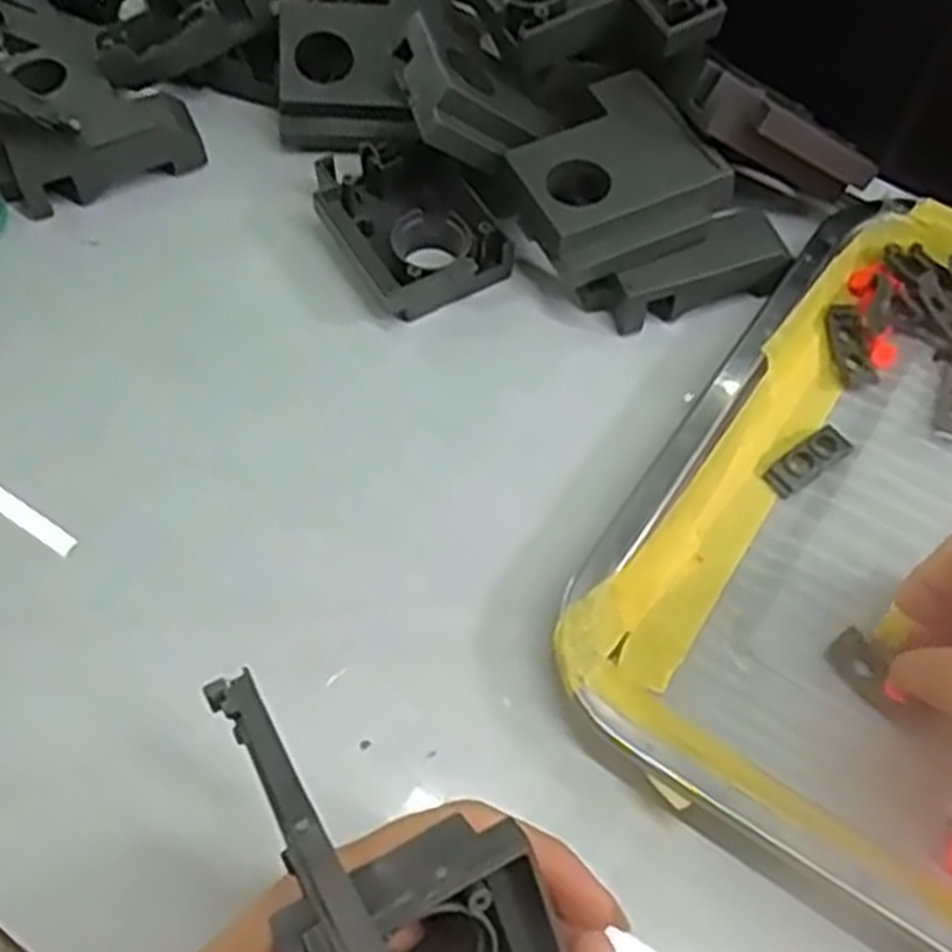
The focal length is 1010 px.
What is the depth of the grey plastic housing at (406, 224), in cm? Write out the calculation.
Endpoints: (361, 149), (466, 296)
Physical span ≈ 7.2 cm
Span in the image = sqrt((466 - 361)^2 + (296 - 149)^2) = 181 px
Distance = focal length * physical span / span in the image = 1010 * 7.2 / 181 = 40.2 cm
